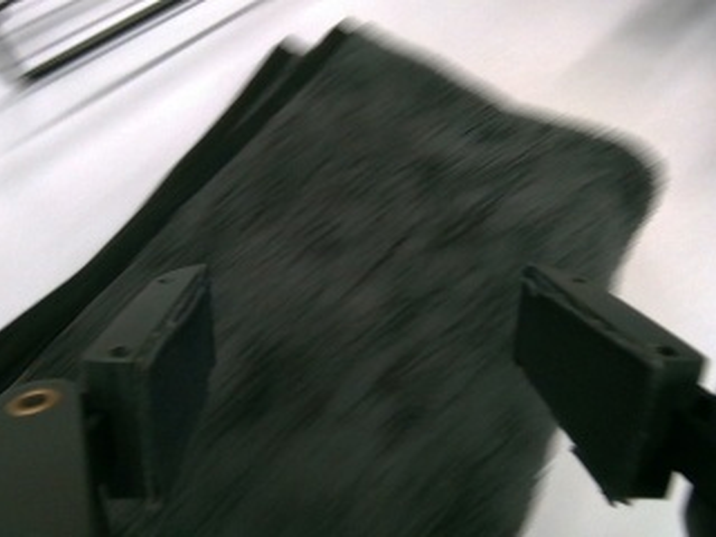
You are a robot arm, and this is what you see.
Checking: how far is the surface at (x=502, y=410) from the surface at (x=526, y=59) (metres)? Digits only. 0.169
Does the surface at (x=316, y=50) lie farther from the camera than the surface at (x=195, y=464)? Yes.
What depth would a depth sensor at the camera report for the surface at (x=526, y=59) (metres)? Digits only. 0.236
